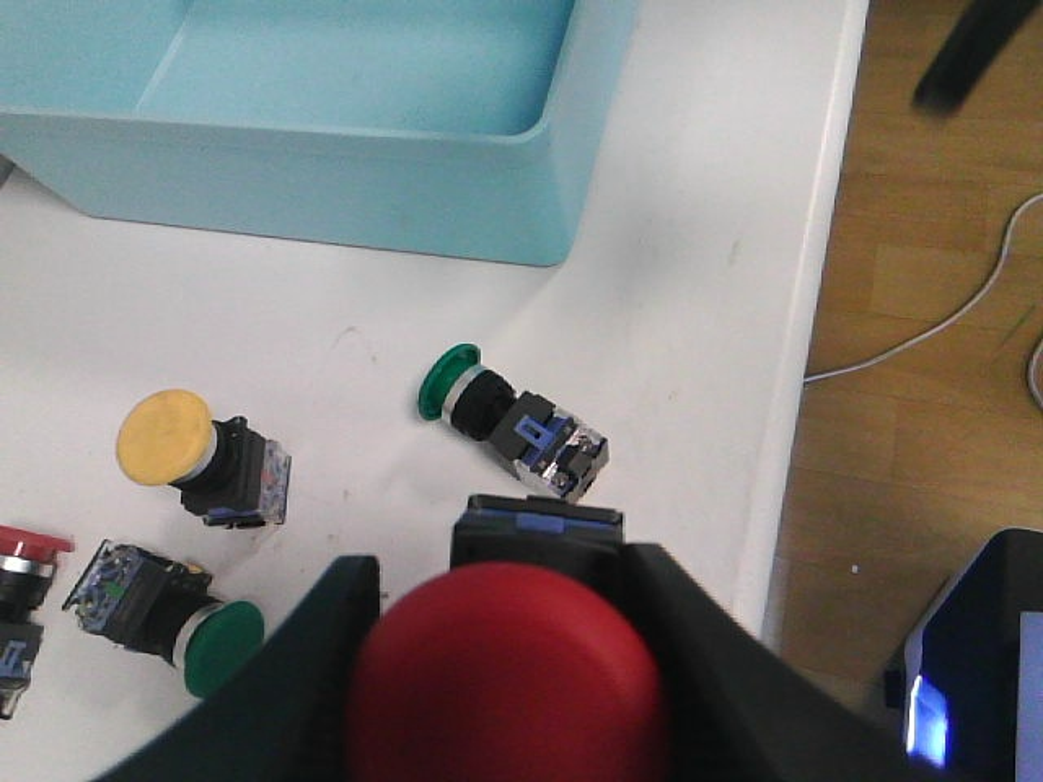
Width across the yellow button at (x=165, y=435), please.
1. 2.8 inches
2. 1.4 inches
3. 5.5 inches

2

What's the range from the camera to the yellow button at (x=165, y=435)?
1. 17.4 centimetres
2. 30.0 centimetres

2

